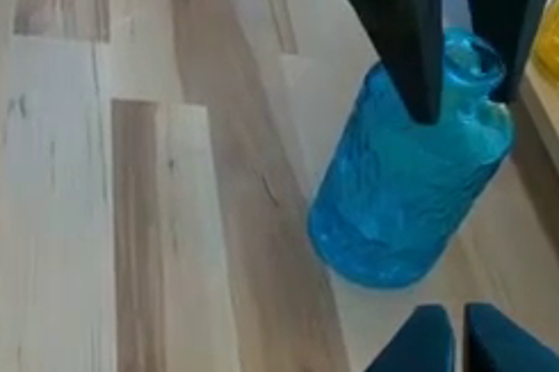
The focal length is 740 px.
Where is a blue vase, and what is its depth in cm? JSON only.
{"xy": [409, 172], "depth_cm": 27.4}
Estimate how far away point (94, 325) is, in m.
0.270
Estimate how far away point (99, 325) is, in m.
0.270
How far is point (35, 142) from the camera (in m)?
0.313
